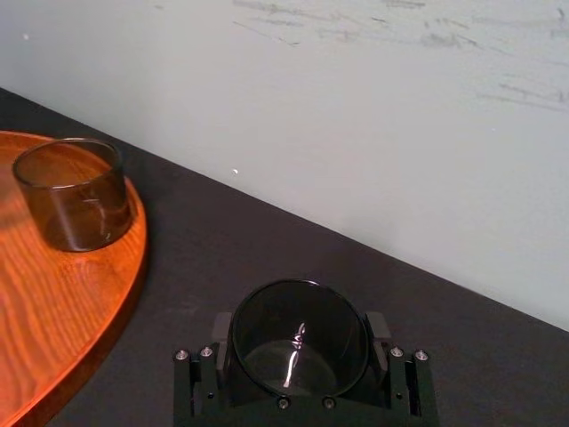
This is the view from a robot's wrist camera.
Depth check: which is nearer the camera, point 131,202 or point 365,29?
point 365,29

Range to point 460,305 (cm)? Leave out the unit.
27.4

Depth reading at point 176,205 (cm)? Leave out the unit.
32.7

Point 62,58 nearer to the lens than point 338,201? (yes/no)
No

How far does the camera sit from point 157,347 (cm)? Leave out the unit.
21.5

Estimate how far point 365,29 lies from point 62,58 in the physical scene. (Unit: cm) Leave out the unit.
34.9

